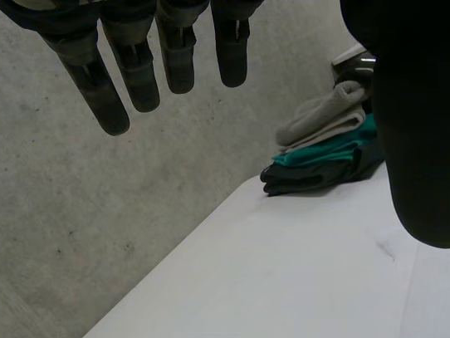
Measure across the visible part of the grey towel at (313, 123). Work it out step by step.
Physical span ≈ 20.1 cm
Endpoints: (278, 144), (365, 94)
Span in pixels = √((365 - 278)² + (144 - 94)²) = 100 px
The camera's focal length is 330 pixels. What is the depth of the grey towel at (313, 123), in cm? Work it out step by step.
Distance = focal length · physical span / span in pixels = 330 · 20.1 / 100 = 66.3 cm
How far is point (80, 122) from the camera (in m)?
0.660
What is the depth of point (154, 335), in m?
0.471
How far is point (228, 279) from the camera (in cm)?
50.8
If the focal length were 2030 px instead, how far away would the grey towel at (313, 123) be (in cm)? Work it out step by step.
Distance = focal length · physical span / span in pixels = 2030 · 20.1 / 100 = 408.0 cm
